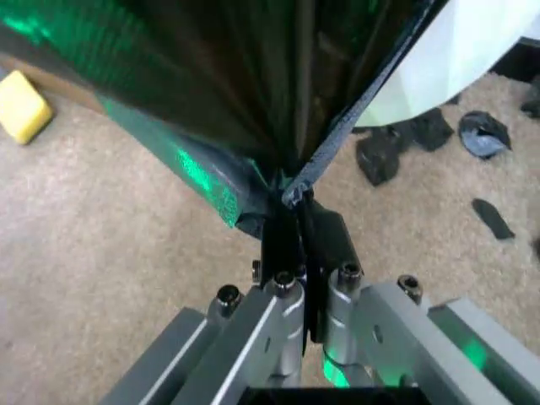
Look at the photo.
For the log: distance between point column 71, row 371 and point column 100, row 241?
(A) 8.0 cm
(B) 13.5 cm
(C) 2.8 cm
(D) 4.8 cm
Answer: (B)
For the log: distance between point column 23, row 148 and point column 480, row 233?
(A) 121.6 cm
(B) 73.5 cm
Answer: (B)
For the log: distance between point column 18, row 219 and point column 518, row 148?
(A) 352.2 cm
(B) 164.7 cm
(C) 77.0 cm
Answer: (C)
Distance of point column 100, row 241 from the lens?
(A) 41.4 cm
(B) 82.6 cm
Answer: (A)
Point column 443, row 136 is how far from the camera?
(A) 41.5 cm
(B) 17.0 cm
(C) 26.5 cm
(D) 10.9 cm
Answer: (A)
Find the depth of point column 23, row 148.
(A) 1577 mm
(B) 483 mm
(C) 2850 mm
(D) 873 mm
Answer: (B)
